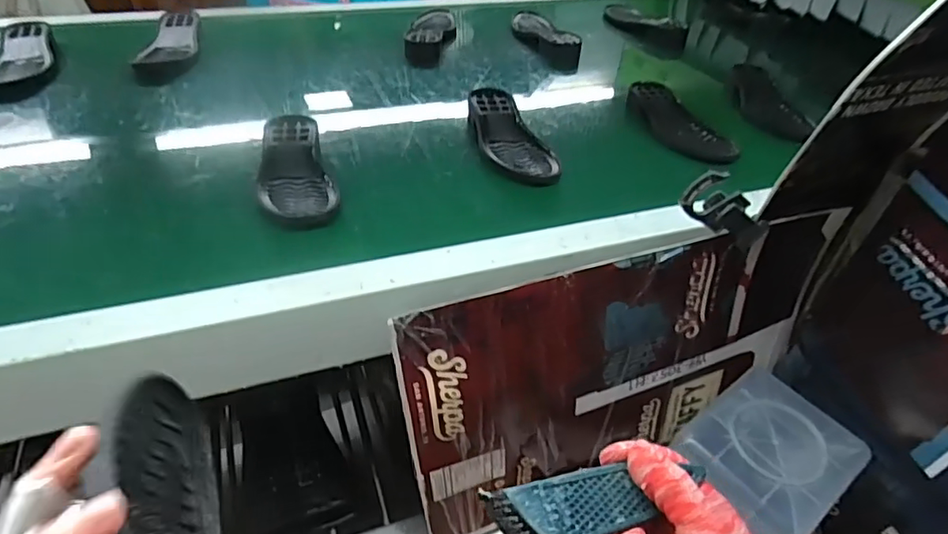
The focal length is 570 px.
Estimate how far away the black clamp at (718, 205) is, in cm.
52.2
